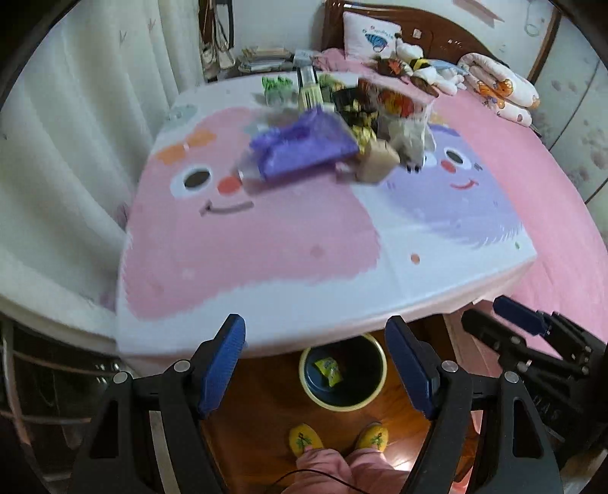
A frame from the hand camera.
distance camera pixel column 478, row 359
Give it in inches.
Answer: Around 17.6in.
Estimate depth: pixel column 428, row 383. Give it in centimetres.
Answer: Pixel column 428, row 383 sits about 6.8cm away.
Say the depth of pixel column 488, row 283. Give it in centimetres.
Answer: Around 27.3cm.
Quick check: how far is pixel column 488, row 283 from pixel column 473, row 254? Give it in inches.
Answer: About 2.1in apart.
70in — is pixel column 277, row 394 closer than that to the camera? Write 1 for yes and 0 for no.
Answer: 1
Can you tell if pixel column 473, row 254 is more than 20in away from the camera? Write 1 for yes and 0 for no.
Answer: 0
